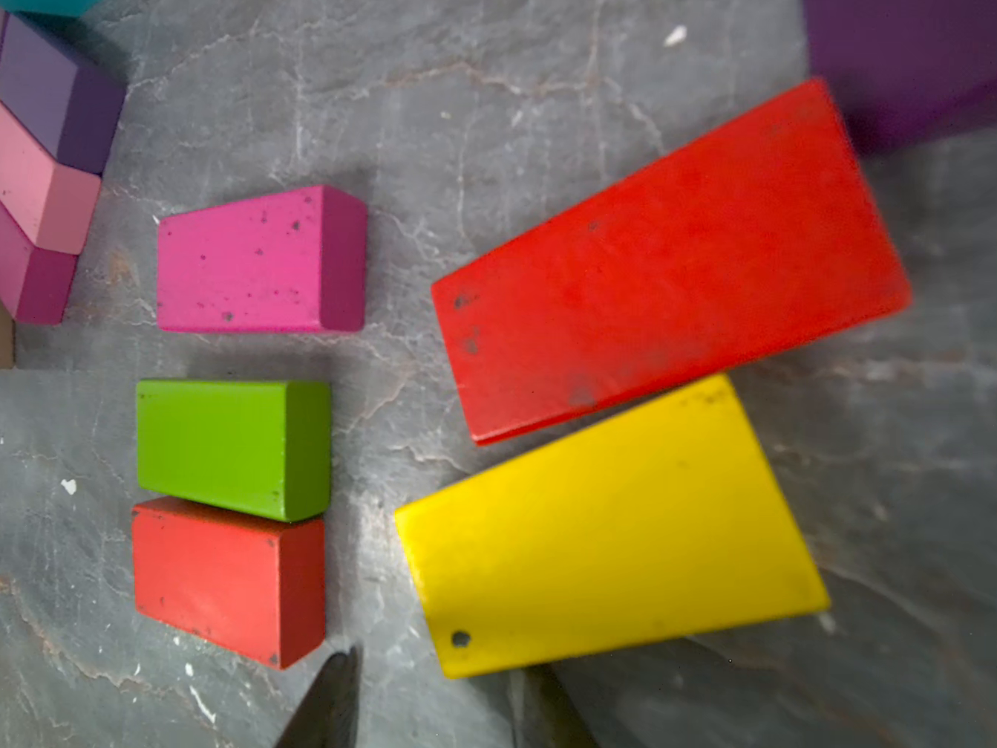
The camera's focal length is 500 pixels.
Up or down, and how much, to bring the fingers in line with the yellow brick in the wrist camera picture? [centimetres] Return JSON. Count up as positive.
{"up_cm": 3.8}
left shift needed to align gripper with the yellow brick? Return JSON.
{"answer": false}
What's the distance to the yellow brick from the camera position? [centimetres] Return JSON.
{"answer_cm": 7.4}
